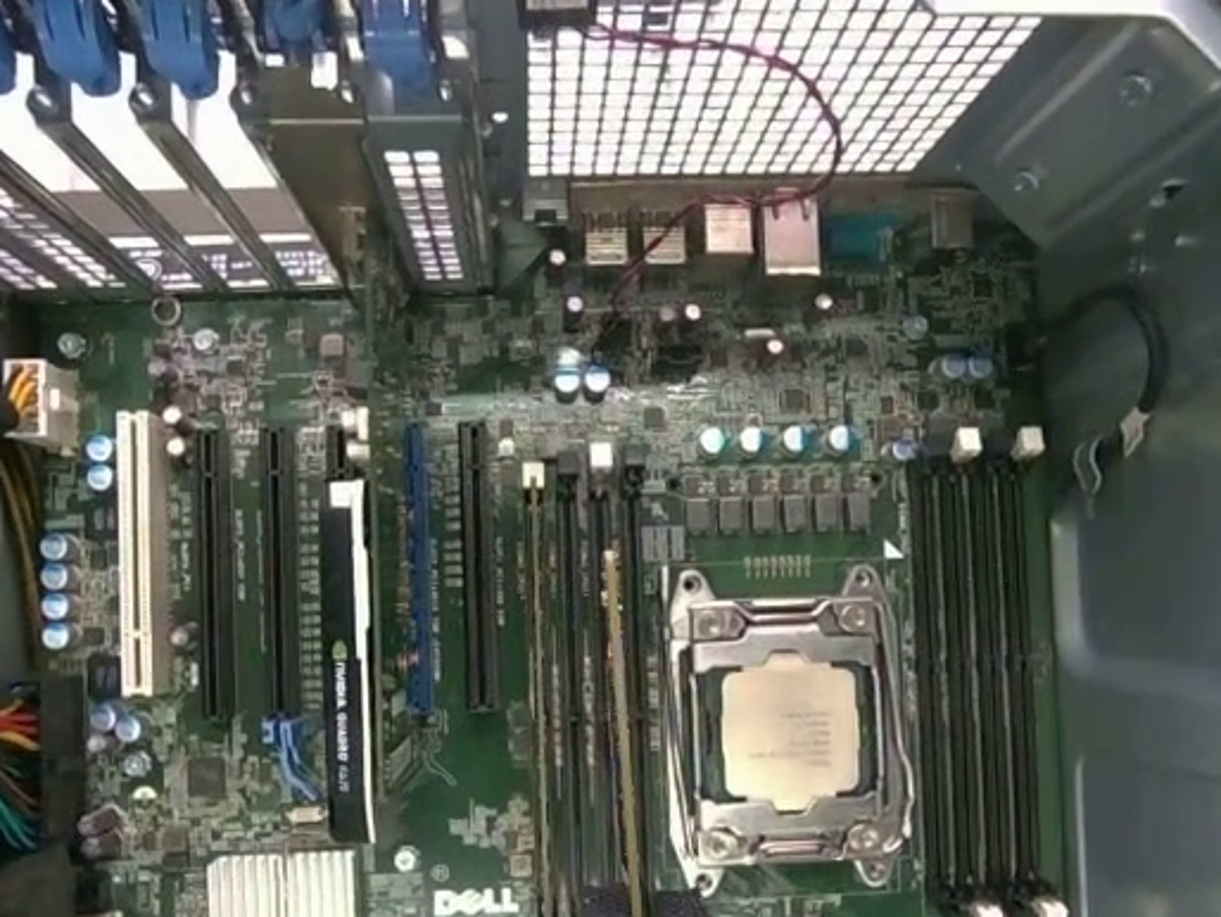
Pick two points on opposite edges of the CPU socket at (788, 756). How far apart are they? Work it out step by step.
Actual span ≈ 8.3 cm
Endpoints: (780, 598), (794, 862)
Span in pixels = sqrt((794 - 780)^2 + (862 - 598)^2) = 264 px
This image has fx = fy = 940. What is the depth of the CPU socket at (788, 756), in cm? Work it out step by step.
Depth = focal length * actual span / span in pixels = 940 * 8.3 / 264 = 29.6 cm
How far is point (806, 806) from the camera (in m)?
0.29
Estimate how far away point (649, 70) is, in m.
0.21
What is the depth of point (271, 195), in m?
0.23
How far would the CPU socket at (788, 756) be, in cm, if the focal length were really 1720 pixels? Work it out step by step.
Depth = focal length * actual span / span in pixels = 1720 * 8.3 / 264 = 54.1 cm
